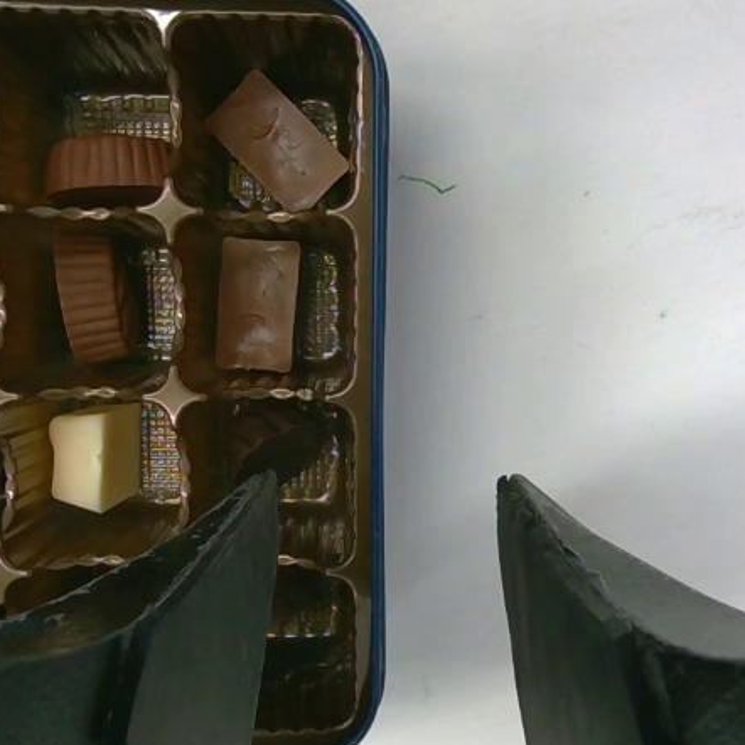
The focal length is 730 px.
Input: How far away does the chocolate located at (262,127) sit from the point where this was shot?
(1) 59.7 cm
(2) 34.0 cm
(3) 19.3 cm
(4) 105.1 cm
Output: 3
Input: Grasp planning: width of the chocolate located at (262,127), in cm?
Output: 2.1 cm
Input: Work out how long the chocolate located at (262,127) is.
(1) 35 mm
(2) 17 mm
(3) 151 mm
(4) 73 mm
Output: 1
